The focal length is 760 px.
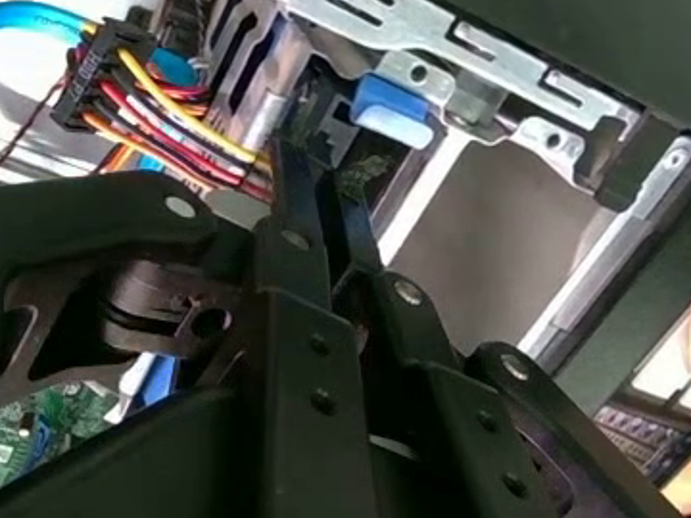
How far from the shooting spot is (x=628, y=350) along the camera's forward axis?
0.19 meters

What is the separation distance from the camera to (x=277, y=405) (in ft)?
0.26

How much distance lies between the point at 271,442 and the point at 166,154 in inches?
3.75

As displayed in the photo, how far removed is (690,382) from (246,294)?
430mm

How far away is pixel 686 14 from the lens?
0.14 meters

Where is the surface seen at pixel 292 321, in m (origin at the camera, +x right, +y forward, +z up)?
(-0.007, 0.093, -0.008)

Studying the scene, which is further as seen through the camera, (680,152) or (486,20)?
(680,152)

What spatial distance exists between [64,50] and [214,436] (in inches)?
9.65

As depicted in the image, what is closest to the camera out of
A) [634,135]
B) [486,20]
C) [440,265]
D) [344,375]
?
[344,375]

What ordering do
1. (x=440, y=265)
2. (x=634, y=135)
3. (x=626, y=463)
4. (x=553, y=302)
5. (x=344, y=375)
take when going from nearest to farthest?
(x=344, y=375) → (x=626, y=463) → (x=634, y=135) → (x=553, y=302) → (x=440, y=265)

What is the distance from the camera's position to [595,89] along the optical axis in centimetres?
15.4

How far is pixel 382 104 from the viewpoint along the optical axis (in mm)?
153

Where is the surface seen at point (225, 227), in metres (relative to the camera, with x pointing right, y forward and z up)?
(-0.019, 0.116, 0.005)

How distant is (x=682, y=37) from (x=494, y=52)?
35mm

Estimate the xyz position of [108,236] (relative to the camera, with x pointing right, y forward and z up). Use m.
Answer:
(-0.030, 0.093, 0.003)

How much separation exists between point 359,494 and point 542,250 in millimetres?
158

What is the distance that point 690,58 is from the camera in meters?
0.15

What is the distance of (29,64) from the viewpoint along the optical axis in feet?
0.93

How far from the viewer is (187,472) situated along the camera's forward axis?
0.07 meters

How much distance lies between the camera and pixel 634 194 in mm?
169

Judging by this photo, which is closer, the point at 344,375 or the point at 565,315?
the point at 344,375

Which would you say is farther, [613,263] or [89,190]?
[613,263]
